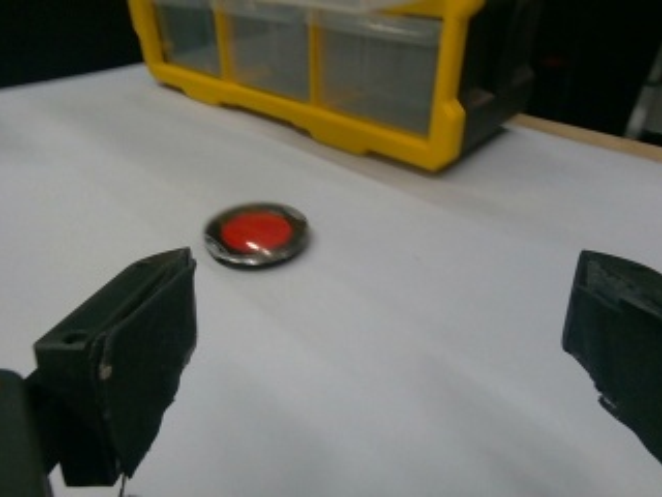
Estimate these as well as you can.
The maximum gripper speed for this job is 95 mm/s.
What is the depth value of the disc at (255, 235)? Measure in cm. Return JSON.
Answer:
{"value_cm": 25.8}
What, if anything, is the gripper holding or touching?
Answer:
The gripper does not appear to be holding or touching anything.
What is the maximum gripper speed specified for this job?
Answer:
95 mm/s
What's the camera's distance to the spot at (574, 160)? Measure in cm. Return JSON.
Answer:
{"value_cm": 36.0}
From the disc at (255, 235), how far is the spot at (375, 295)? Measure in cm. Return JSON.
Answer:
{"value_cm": 7.9}
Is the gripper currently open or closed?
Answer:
The gripper is open.
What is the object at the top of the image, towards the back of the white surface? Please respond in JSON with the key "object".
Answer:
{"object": "yellow and black storage organizer with clear drawers"}
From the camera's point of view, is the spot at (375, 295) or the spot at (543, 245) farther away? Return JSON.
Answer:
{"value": "spot at (543, 245)"}
